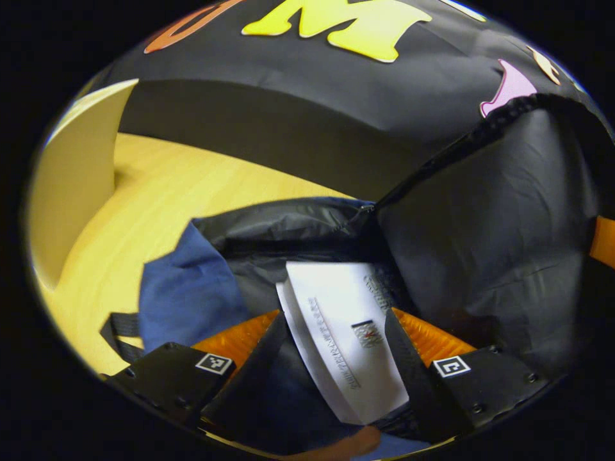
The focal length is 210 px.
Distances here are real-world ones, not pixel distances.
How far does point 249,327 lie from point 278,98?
1.324ft

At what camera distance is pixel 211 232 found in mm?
162

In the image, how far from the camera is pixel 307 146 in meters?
0.37

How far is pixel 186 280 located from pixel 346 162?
37.0cm

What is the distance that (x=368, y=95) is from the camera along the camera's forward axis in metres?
0.29

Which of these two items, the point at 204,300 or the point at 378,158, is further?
the point at 378,158

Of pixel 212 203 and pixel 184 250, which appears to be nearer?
pixel 184 250

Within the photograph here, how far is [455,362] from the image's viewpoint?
51 mm

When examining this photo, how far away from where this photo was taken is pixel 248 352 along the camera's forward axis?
3.41 inches

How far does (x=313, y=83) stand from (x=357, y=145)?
0.17 meters

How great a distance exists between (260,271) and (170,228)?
14.3 centimetres

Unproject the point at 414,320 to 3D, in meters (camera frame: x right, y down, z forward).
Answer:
(0.071, 0.071, 0.112)

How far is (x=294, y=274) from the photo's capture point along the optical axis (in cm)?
15.3

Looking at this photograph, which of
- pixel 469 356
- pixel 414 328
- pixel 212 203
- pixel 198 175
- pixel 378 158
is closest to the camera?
pixel 469 356

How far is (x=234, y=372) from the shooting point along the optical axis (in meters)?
0.07

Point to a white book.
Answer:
[346, 327]

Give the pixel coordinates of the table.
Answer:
(140, 204)

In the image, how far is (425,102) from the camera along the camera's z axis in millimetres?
270

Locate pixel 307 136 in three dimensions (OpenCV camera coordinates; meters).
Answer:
(-0.007, -0.207, 0.358)
